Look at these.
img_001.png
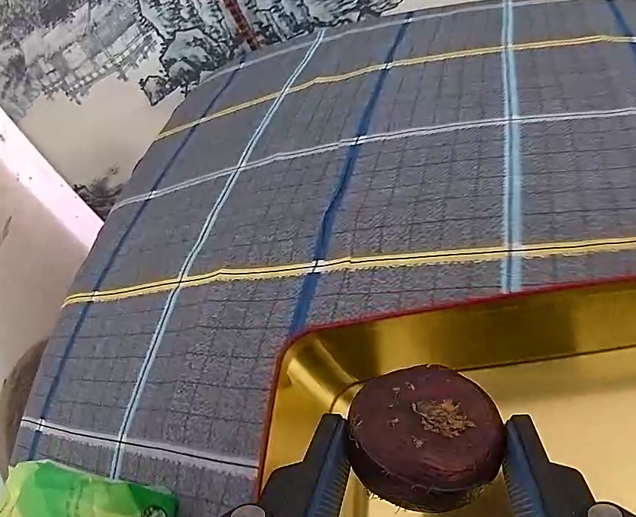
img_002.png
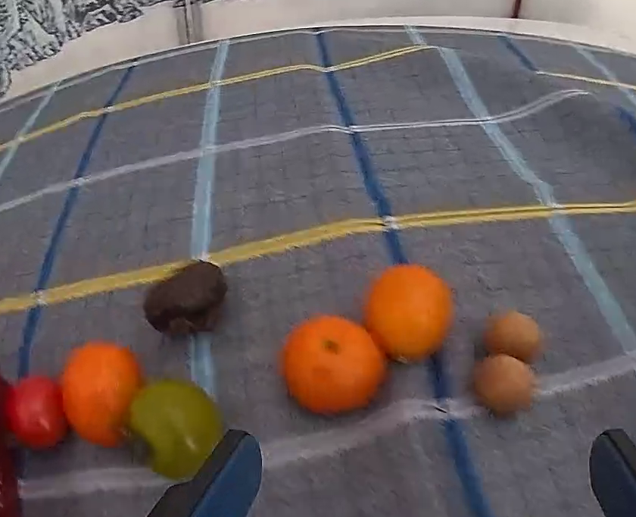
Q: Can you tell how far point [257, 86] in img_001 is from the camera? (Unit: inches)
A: 18.2
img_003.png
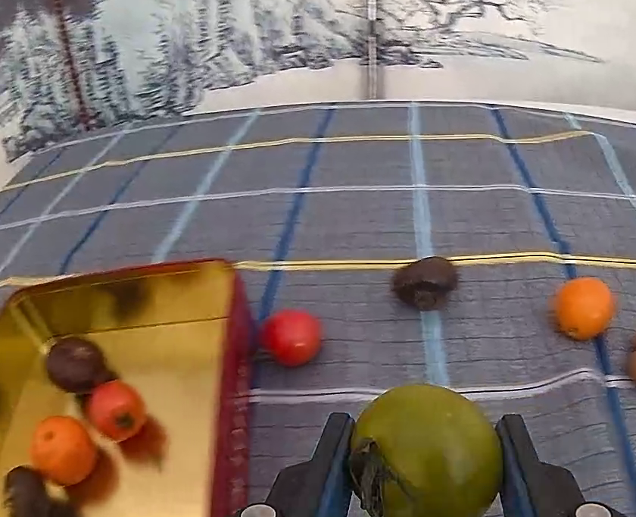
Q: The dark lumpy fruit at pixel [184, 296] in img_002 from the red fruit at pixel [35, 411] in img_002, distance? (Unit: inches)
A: 3.3
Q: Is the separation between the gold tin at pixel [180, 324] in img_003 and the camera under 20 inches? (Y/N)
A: Y
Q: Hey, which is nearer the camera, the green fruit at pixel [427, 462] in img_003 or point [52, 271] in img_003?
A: green fruit at pixel [427, 462] in img_003
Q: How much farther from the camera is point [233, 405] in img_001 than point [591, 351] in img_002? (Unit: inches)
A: 1.2
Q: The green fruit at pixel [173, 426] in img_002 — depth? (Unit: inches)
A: 5.8
